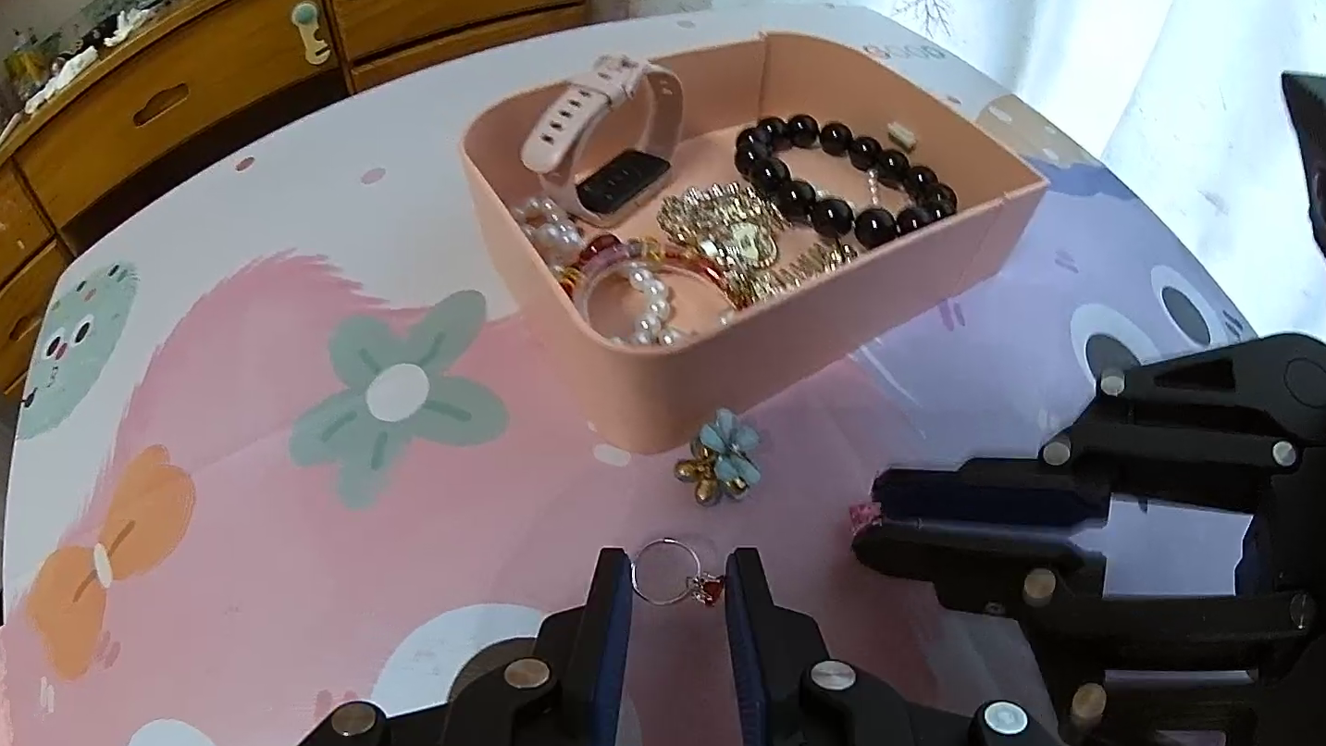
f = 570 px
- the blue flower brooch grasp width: 0.02 meters
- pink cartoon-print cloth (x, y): column 303, row 538
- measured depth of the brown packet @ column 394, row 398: not in view
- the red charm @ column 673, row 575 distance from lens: 0.14 meters
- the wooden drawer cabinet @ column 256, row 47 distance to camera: 0.44 meters
